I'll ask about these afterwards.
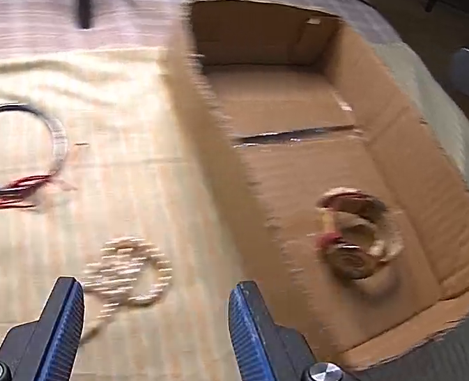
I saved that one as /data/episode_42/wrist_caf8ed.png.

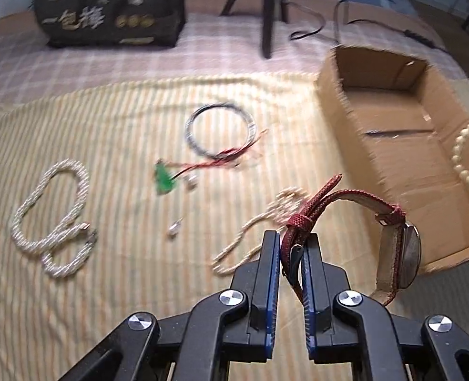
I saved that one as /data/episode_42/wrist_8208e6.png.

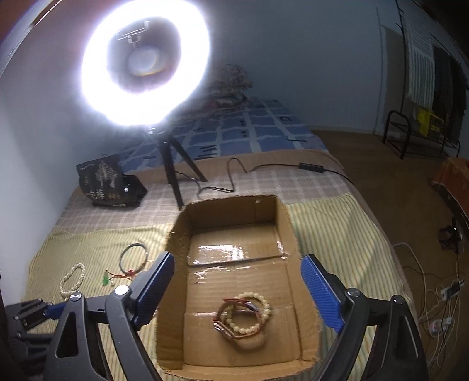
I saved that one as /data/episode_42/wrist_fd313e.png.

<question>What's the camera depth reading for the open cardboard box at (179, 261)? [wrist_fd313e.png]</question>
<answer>About 258 mm</answer>
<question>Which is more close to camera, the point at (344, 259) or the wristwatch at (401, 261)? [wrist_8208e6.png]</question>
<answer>The wristwatch at (401, 261)</answer>
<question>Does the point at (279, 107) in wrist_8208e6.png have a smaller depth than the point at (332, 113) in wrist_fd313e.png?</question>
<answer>Yep</answer>
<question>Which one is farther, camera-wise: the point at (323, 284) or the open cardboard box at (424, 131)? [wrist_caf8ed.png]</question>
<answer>The open cardboard box at (424, 131)</answer>
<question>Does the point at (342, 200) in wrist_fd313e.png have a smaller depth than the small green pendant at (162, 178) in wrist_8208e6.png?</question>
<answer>Nope</answer>
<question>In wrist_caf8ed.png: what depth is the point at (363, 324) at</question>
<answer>About 265 mm</answer>
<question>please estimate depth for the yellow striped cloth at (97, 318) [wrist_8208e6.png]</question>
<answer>About 212 mm</answer>
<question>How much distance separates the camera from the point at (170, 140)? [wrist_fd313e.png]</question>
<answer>About 365 mm</answer>
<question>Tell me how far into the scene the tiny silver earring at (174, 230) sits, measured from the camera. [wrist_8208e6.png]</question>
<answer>About 250 mm</answer>
